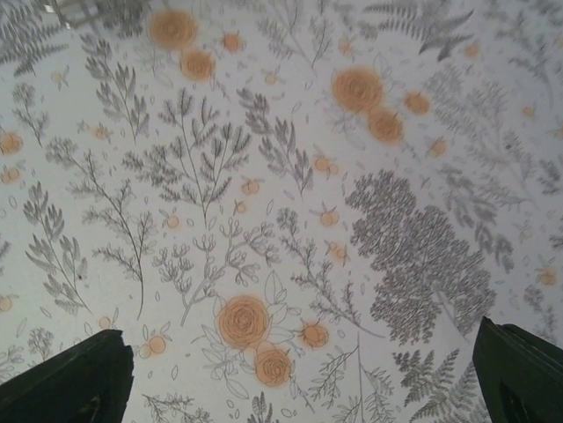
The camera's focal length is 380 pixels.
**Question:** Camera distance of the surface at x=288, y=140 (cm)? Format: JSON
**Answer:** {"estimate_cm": 32.3}

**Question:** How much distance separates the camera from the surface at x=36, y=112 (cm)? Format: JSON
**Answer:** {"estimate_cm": 32.0}

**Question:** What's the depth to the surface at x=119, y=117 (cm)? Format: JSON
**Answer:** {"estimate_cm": 32.2}

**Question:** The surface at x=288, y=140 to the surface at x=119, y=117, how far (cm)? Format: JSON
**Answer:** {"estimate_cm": 14.1}

